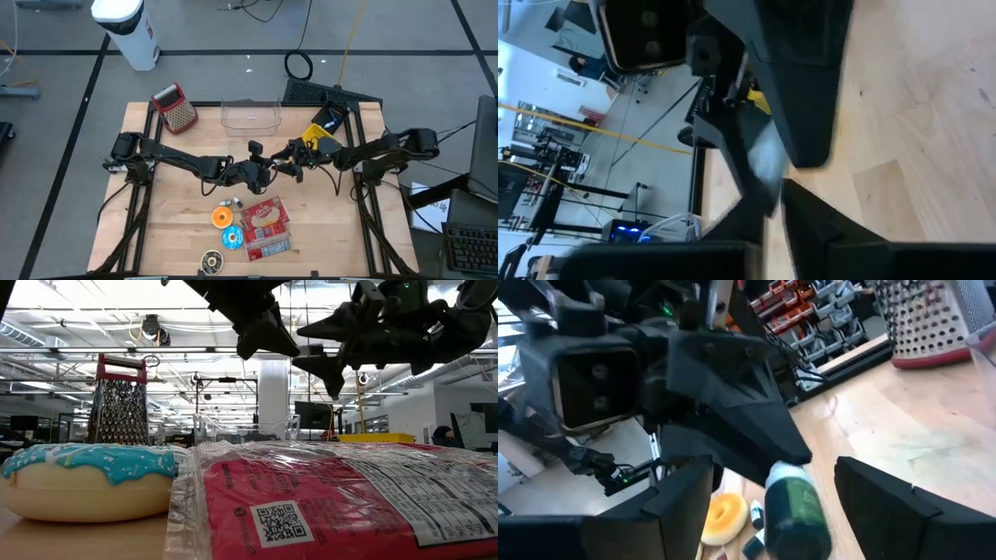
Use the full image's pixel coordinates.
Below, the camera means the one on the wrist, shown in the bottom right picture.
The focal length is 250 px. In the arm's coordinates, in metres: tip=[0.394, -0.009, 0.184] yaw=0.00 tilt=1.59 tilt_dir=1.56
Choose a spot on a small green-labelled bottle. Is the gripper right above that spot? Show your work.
Small green-labelled bottle: at (797, 509)
Where the gripper would land: (772, 463)
Gap right in the image ≈ 0.006 m
Gap up in the image ≈ -0.034 m
Image right, in the arm's axes = (cos(yaw), sin(yaw)) = (cos(0.00), sin(0.00)) = (1.000, 0.000)
Image up, in the arm's axes = (-sin(yaw), cos(yaw)) = (0.000, 1.000)
Move = gap right × image right + gap up × image up = 0.006 × (1.000, 0.000) + (-0.034) × (0.000, 1.000) = (0.006, -0.034) m
Goal = tip + move = (0.394, -0.009) + (0.006, -0.034) = (0.400, -0.043) m
Length of the move = √(0.006² + (-0.034)²) = 0.035 m
Lined up (within 0.02 m)? 0.035 ≥ 0.02, so no
